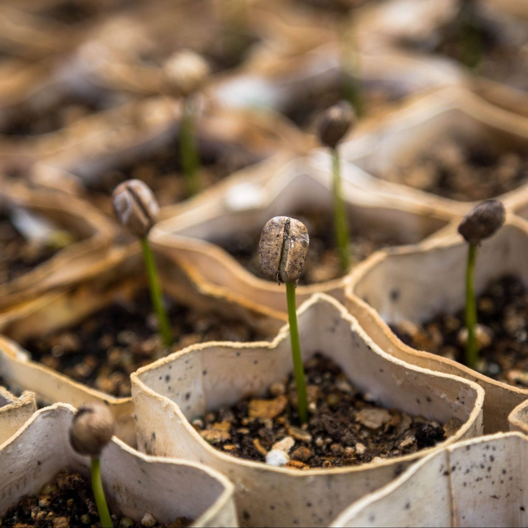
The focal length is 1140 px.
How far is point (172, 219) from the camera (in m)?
0.290
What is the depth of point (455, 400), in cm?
21.4
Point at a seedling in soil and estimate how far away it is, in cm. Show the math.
Location: (287, 272)
Opposite edges: (279, 216), (305, 422)
Span in pixels = √((305 − 279)² + (422 − 216)²) = 208 px
True span ≈ 3.8 cm
Depth = focal length × true span ÷ span in pixels = 1140 × 3.8 ÷ 208 = 20.8 cm
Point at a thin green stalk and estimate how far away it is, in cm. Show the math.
Location: (297, 354)
Opposite edges: (289, 282), (304, 423)
Span in pixels = √((304 − 289)² + (423 − 282)²) = 142 px
True span ≈ 2.8 cm
Depth = focal length × true span ÷ span in pixels = 1140 × 2.8 ÷ 142 = 22.5 cm
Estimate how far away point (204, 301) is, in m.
0.263
